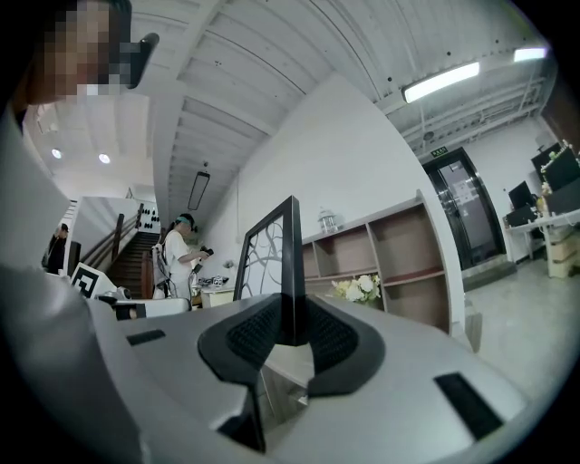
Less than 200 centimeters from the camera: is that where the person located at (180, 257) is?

Yes

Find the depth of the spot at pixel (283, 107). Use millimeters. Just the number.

1354

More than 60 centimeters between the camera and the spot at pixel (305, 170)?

Yes

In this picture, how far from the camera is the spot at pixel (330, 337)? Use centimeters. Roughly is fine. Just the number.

7

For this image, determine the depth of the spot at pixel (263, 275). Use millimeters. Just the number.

138

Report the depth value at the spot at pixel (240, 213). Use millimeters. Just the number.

1906

